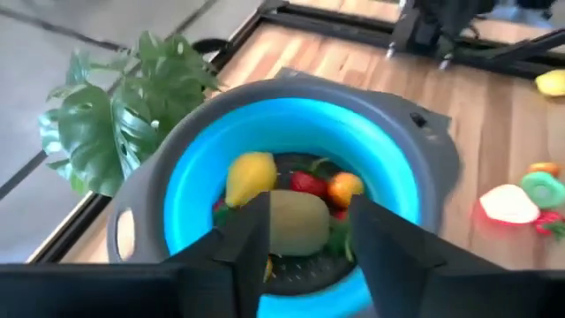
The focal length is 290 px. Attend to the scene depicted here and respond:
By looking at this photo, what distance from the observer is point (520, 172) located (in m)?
0.429

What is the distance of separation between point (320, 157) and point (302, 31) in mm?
492

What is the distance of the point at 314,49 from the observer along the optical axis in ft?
2.053

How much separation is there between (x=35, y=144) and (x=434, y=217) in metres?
2.080

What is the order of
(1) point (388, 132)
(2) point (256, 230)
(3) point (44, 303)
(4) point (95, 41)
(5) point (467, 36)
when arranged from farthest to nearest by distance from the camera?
(4) point (95, 41) > (5) point (467, 36) > (1) point (388, 132) > (2) point (256, 230) > (3) point (44, 303)

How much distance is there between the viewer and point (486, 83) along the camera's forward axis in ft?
1.768

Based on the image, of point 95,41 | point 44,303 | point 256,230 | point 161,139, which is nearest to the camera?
point 44,303

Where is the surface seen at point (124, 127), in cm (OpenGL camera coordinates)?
(-13.8, 2.9, -24.6)

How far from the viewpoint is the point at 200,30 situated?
2145mm

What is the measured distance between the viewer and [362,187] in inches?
9.86

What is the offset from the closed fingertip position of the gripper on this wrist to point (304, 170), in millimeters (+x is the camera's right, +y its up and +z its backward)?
(8, 10, -163)

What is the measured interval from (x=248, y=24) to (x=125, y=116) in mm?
513

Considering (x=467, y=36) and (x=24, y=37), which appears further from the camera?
(x=24, y=37)

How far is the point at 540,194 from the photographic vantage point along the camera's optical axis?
382 mm

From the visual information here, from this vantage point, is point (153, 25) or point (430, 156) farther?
point (153, 25)

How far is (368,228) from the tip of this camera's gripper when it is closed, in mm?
28

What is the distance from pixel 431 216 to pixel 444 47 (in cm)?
51.8

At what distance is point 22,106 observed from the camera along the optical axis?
5.861ft

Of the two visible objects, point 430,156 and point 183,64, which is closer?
point 430,156

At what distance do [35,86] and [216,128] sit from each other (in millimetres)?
2344

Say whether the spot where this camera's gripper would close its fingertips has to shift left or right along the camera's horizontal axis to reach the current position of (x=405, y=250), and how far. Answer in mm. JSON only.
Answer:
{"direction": "right", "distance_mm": 18}

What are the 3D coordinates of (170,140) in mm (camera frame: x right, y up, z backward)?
(-87, 17, -219)

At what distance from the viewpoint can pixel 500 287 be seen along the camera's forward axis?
4.1 cm

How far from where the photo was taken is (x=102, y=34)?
2.191 m

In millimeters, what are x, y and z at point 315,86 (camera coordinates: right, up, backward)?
(27, 66, -249)

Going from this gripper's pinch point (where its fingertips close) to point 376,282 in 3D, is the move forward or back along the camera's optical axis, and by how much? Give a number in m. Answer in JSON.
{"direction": "back", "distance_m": 0.028}

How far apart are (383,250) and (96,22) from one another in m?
2.945
